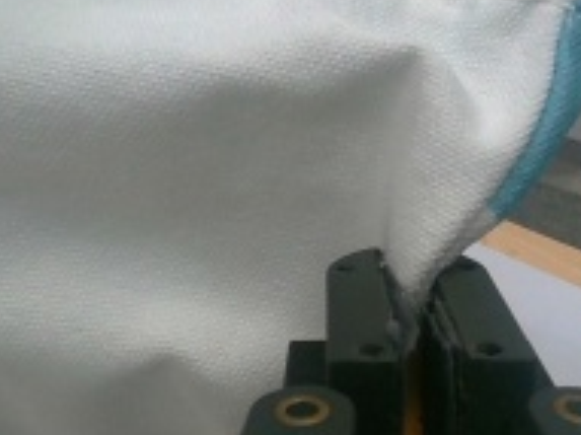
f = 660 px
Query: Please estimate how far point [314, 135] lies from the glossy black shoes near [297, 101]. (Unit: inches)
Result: The camera can't see the glossy black shoes from here.
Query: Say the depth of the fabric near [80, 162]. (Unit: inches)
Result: about 5.0in
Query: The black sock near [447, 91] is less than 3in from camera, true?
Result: I'd need a view that shows the black sock, and this one doesn't.
